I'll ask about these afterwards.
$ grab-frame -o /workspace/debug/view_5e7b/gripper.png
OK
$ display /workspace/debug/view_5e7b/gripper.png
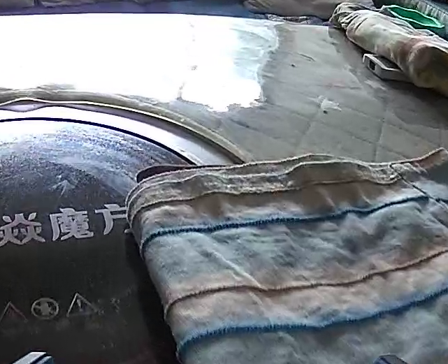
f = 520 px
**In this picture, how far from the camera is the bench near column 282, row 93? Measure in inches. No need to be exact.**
18 inches

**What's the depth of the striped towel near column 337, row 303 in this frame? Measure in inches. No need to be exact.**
9 inches

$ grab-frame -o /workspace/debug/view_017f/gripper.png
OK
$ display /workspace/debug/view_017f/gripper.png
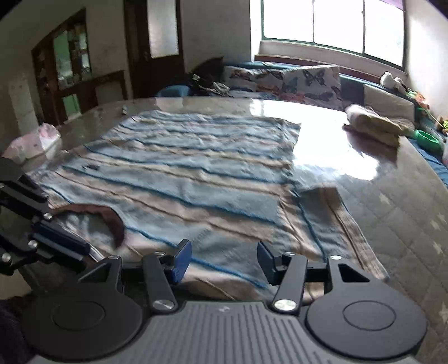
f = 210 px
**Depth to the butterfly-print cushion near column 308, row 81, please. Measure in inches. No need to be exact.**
63 inches

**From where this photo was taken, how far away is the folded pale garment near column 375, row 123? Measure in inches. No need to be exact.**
15 inches

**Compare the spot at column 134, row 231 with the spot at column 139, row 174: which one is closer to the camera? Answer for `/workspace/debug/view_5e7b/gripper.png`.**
The spot at column 134, row 231

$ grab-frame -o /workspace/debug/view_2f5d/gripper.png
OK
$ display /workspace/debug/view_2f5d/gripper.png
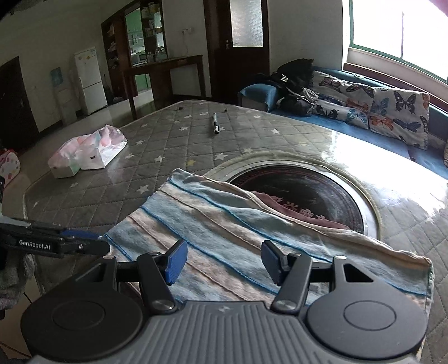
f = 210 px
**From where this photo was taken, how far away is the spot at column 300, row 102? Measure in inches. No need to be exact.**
54 inches

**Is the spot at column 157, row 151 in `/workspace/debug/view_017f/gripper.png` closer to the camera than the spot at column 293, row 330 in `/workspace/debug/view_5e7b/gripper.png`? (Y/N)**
N

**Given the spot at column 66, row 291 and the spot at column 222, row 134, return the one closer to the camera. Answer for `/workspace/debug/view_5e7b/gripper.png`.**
The spot at column 66, row 291

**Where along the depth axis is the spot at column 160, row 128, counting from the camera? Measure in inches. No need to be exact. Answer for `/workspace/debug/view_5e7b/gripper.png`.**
14 inches

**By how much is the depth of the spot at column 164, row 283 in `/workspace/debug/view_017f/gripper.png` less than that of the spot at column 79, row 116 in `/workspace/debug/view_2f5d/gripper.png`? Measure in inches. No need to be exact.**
137 inches

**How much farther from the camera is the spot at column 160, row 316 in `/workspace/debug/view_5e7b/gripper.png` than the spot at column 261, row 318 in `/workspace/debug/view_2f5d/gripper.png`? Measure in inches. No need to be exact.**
7 inches

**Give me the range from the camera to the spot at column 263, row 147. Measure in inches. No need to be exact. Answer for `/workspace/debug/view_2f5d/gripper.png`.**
17 inches

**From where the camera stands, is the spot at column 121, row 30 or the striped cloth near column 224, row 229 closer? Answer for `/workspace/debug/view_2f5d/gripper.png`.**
The striped cloth near column 224, row 229

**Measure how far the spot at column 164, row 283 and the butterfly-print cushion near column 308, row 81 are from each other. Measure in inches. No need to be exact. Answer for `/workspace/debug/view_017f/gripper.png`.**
80 inches

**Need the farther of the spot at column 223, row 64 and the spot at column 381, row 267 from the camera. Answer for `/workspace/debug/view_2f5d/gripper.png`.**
The spot at column 223, row 64

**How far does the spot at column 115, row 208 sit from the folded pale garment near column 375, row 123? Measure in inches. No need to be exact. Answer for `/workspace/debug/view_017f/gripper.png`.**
22 inches

